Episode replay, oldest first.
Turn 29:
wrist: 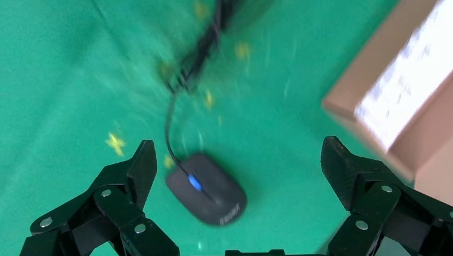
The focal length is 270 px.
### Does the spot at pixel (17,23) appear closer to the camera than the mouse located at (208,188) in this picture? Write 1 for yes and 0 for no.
1

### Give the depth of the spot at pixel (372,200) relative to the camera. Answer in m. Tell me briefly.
I'd say 0.092 m.

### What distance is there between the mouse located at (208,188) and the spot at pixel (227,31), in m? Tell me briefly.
My estimate is 0.169 m.

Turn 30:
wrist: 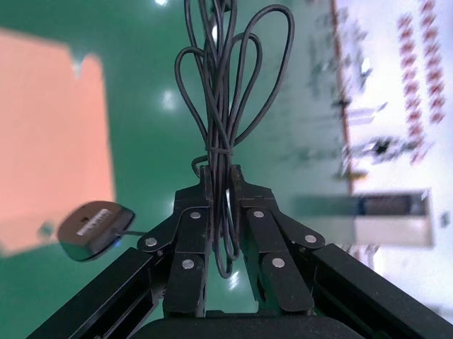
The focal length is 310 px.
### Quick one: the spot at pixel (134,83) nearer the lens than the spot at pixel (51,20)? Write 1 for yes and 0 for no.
0

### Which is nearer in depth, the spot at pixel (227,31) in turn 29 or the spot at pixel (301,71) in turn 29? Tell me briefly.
The spot at pixel (227,31) in turn 29 sits closer.

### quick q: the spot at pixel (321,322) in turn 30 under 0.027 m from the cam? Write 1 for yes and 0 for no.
0

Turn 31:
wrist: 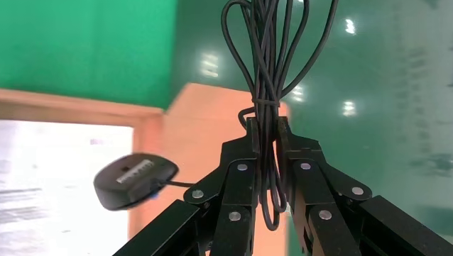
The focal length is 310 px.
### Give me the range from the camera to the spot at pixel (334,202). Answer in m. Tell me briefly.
It's 0.092 m away.

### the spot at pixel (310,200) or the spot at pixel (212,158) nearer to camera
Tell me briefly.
The closer one is the spot at pixel (310,200).

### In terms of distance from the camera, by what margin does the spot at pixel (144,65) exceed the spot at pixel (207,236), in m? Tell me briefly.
It's 0.348 m deeper.

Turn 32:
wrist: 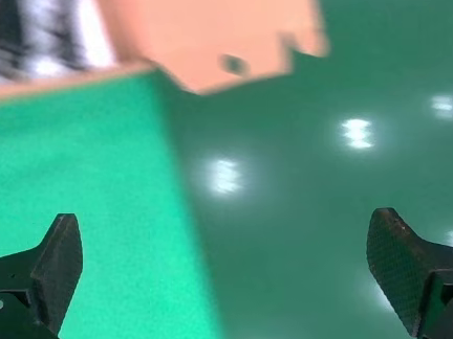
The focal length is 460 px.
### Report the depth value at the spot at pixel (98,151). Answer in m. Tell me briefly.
About 0.459 m from the camera.

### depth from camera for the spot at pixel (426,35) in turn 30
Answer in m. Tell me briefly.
Maybe 4.509 m.

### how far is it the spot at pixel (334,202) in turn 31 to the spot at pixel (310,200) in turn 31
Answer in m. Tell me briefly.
Approximately 0.007 m.

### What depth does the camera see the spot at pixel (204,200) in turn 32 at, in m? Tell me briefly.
About 0.531 m.

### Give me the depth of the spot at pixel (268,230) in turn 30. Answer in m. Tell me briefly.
Maybe 0.105 m.

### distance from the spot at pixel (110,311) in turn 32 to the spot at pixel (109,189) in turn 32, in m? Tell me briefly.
It's about 0.125 m.

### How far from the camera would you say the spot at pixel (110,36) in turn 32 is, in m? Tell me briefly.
About 0.470 m.

